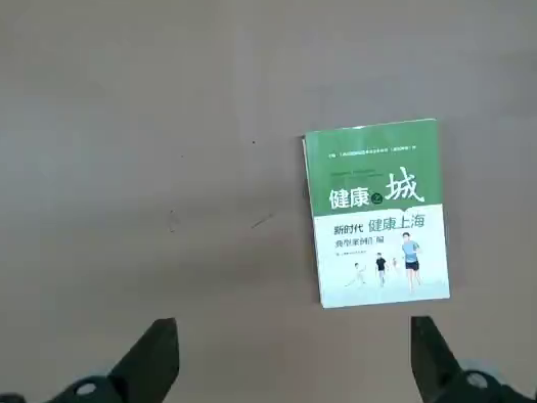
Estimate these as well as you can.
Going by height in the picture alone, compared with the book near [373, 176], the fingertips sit lower.
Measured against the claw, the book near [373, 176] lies right.
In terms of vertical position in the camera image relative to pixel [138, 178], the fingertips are further down.
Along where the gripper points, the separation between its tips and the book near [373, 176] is 37.2 centimetres.
